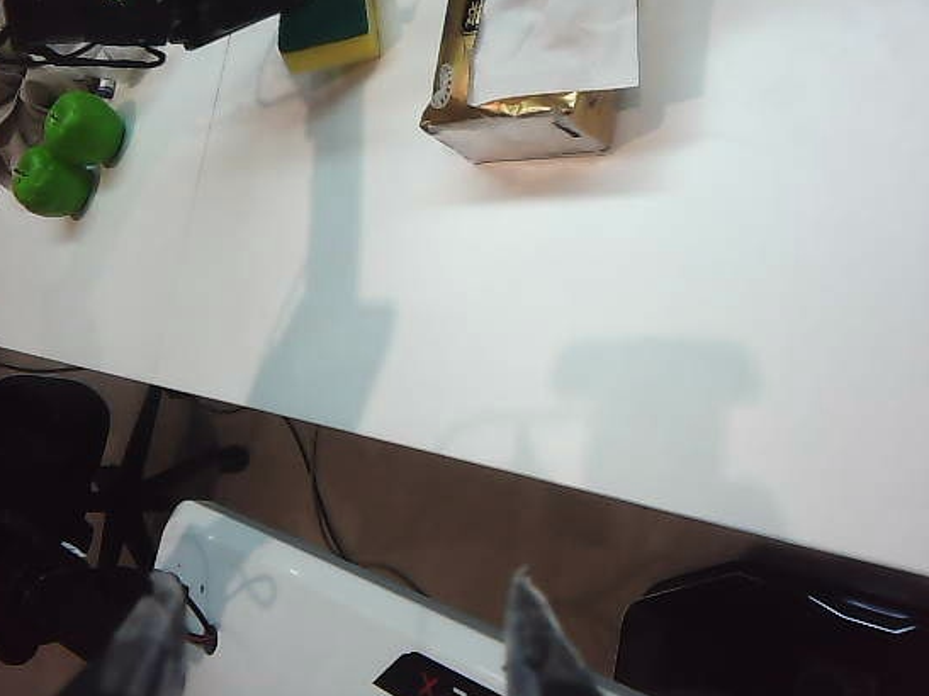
**Question:** how far is the tissue pack @ 539,126 in front of gripper along the direction its pointing
**Answer:** 32.4cm

**Question:** Is the tissue pack @ 539,126 left or right of the gripper, and by how much?
**Answer:** 6.2cm to the right

